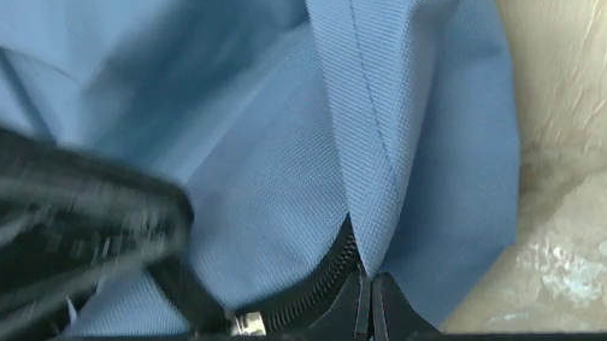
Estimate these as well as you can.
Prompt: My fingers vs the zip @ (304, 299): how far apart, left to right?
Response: left 2.0 cm

